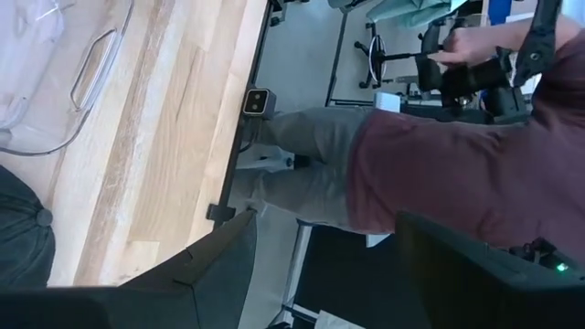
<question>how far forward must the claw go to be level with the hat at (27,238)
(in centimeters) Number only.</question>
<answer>13.6</answer>
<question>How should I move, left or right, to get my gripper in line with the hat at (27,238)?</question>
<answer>left</answer>
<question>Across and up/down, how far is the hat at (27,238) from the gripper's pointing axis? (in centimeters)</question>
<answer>25.8 left, 9.9 down</answer>
